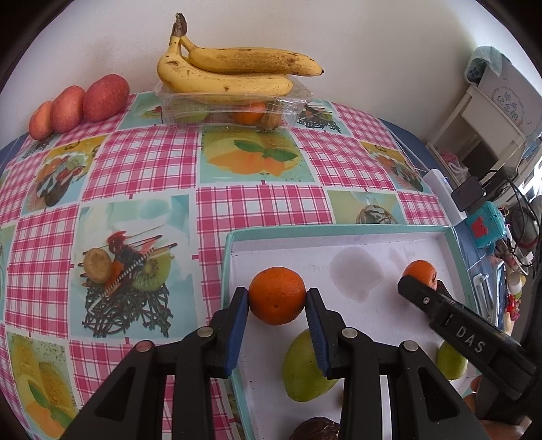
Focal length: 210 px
larger camera distance the spot at (156, 243) or the spot at (136, 365): the spot at (156, 243)
the spot at (121, 345) depth (from camera): 10.2 cm
depth excess of the spot at (379, 141) over the spot at (289, 317): 21.3 cm
lens-to-spot at (368, 229) distance: 17.2 cm
